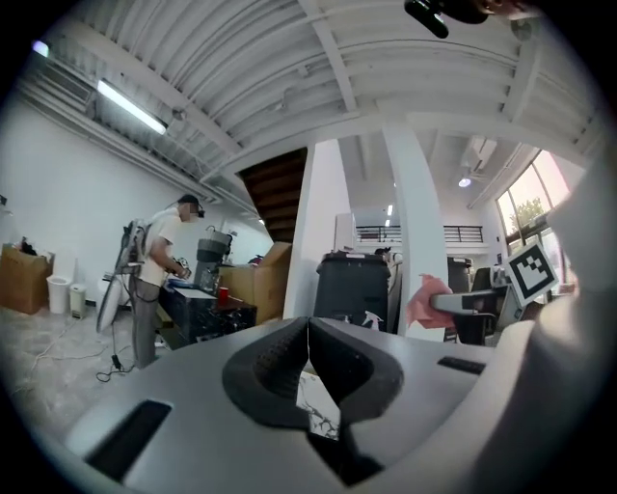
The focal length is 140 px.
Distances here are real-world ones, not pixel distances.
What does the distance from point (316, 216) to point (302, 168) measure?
3.409ft

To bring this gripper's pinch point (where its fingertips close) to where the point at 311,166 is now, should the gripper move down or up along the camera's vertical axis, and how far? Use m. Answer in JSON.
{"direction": "up", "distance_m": 0.940}

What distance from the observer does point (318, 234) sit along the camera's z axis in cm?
159.2

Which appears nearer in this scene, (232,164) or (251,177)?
(232,164)

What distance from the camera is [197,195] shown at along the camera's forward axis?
2.815m

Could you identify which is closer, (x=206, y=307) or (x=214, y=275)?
(x=206, y=307)

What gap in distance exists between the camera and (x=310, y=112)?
1.373 m

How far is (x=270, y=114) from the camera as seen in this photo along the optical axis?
141.7cm

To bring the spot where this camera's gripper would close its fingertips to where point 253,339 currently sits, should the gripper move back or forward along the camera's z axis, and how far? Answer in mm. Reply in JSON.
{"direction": "back", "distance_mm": 41}

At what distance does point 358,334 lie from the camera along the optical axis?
0.074 metres

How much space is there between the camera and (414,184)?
76.5 centimetres

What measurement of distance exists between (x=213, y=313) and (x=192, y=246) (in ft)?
9.593

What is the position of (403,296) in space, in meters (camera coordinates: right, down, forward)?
(0.592, 0.305, 0.776)

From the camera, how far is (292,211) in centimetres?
262.2

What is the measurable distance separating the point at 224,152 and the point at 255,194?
0.952m

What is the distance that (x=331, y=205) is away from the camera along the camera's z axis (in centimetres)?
210.3

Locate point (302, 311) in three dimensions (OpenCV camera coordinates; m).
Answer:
(-0.042, 0.567, 1.228)

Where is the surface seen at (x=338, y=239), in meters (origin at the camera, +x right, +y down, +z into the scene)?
(0.498, -0.116, 2.245)

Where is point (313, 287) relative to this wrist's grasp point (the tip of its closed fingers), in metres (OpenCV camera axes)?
(0.062, 0.357, 1.355)

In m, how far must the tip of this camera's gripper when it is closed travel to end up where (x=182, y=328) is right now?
0.932

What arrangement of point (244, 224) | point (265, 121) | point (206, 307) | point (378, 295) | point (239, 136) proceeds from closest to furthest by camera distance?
point (206, 307) → point (378, 295) → point (265, 121) → point (239, 136) → point (244, 224)

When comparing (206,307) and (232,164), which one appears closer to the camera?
(206,307)

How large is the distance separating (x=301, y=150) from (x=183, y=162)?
7.969ft

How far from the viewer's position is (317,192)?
1.577 m

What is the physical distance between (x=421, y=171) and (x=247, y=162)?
87.85 inches

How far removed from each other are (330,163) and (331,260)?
68.90 inches

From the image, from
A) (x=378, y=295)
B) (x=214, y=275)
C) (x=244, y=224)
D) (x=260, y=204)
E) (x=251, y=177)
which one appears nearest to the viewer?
(x=378, y=295)
